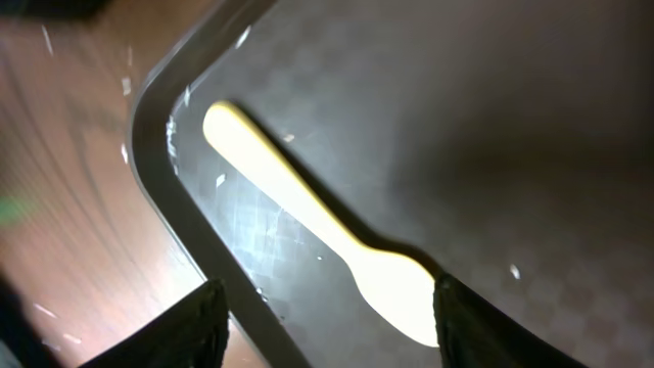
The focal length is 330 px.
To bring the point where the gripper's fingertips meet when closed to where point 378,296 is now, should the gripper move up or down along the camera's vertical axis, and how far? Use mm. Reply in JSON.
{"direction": "down", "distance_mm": 24}

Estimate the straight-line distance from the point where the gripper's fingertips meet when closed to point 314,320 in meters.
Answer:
0.10

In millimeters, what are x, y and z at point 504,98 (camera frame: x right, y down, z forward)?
(77, -36, 140)

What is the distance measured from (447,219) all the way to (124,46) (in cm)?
19.7

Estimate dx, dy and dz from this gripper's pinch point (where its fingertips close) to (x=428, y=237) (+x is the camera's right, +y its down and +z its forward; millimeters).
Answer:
(51, -8, 65)

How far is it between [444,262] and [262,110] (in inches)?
4.61

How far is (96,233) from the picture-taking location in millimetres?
221

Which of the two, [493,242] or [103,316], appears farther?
[103,316]

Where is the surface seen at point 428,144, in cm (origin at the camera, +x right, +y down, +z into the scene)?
(4.8, -1.7, 15.2)

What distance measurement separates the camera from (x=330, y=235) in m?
0.17

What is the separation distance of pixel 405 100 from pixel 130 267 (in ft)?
0.66

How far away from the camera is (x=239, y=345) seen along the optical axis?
0.21m

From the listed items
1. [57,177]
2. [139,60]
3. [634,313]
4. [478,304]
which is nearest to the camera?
[478,304]

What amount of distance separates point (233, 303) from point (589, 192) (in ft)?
0.60

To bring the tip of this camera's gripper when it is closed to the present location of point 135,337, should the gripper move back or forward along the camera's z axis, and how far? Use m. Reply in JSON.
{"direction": "back", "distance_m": 0.033}

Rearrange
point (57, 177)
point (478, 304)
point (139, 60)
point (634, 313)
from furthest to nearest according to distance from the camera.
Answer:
point (57, 177) → point (139, 60) → point (634, 313) → point (478, 304)

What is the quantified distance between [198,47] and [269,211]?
93 millimetres

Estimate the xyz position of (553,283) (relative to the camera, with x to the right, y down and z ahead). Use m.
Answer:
(0.105, 0.046, 0.150)

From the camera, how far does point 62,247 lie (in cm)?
23.2

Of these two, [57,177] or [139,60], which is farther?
[57,177]

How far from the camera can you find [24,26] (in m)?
0.20

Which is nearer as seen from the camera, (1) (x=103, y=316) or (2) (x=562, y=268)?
(2) (x=562, y=268)

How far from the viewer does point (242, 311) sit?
0.19 meters

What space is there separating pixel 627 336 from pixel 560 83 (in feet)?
0.38

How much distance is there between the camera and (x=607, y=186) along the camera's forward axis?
5.39 inches

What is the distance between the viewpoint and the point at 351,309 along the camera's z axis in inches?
7.03

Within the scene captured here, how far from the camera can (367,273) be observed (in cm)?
16.9
